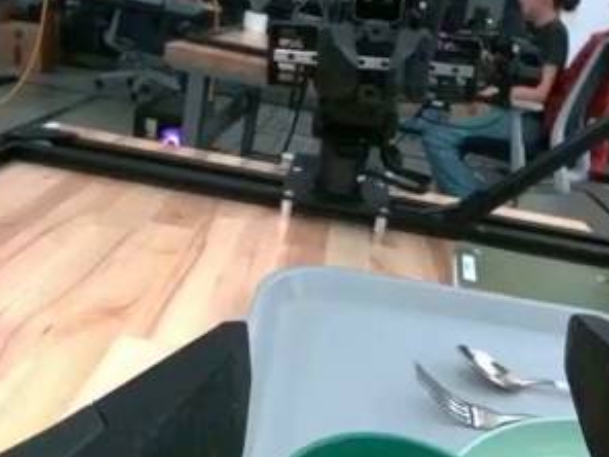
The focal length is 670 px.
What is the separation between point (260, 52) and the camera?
215.9 cm

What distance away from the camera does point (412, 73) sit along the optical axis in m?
0.559

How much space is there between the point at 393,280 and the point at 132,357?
23.8 centimetres

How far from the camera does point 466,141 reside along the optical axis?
2856 mm

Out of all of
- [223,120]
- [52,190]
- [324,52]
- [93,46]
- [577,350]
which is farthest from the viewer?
[93,46]

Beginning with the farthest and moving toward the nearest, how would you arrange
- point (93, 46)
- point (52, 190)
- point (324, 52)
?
point (93, 46), point (52, 190), point (324, 52)

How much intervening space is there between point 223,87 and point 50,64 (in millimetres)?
3031

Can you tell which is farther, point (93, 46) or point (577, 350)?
point (93, 46)

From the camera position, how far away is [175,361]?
0.090m

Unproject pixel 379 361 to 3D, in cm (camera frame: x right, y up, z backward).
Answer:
(5.5, -9.6, -48.2)

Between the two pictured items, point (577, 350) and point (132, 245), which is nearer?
point (577, 350)

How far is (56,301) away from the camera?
49.3 cm

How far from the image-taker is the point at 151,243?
2.026 feet

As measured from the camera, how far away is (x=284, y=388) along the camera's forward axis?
0.431 meters

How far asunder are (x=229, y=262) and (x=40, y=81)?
5101 millimetres

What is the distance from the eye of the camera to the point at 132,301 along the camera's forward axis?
1.676ft

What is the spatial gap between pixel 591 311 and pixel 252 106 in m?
2.491

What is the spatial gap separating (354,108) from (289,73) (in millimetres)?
140

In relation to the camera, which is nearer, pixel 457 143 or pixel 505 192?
pixel 505 192

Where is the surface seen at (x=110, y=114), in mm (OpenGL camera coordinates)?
(-1327, 784, -4665)

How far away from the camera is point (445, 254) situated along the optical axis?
72.2 cm

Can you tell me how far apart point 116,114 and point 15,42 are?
2.958 feet

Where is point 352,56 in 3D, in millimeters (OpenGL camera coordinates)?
(41, 143, -553)
